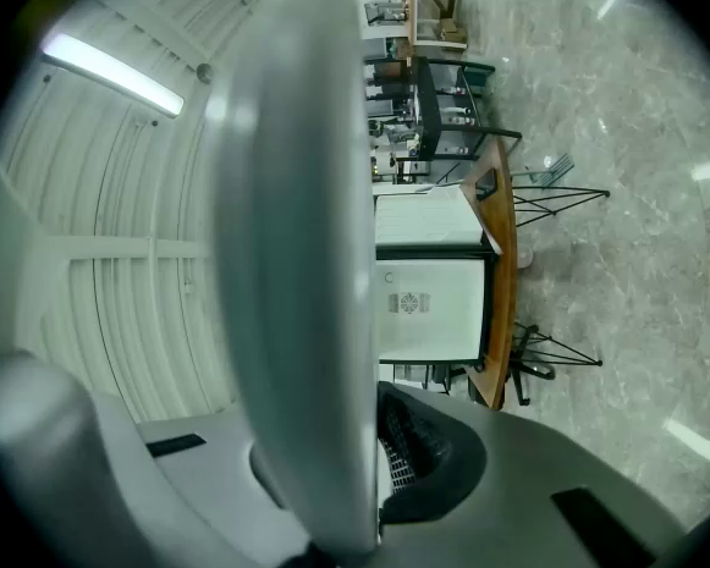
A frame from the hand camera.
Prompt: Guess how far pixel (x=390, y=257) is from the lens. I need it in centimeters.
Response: 60.3 cm

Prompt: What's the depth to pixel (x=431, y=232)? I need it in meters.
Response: 0.575 m

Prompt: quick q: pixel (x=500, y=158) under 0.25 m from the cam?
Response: no

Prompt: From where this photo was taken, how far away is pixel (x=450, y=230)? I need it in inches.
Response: 21.7 in

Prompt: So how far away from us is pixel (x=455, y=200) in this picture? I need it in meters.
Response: 0.642 m

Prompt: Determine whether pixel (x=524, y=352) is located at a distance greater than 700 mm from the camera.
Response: yes

